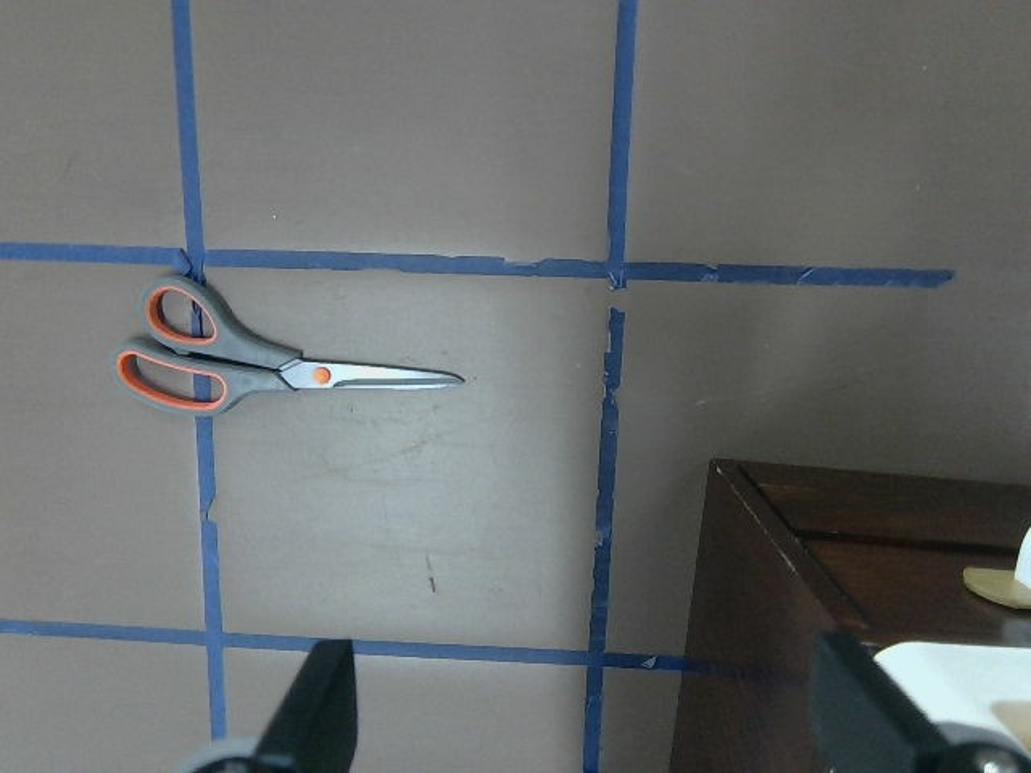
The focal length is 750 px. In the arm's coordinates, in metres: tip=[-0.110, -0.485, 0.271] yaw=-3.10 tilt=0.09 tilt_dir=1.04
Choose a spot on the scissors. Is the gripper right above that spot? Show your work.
Scissors: at (242, 363)
Going straight down, the gripper lands at: (565, 401)
Gap right in the image ≈ -0.189 m
Gap up in the image ≈ 0.022 m
Image right, in the arm's axes = (cos(yaw), sin(yaw)) = (cos(-3.10), sin(-3.10)) = (-0.999, -0.042)
Image up, in the arm's axes = (-sin(yaw), cos(yaw)) = (0.042, -0.999)
Move = gap right × image right + gap up × image up = -0.189 × (-0.999, -0.042) + 0.022 × (0.042, -0.999) = (0.190, -0.014) m
Goal = tip + move = (-0.110, -0.485) + (0.190, -0.014) = (0.080, -0.499) m
Distance to move = √(0.190² + (-0.014)²) = 0.191 m
Lined up (within 0.02 m)? 0.191 ≥ 0.02, so no
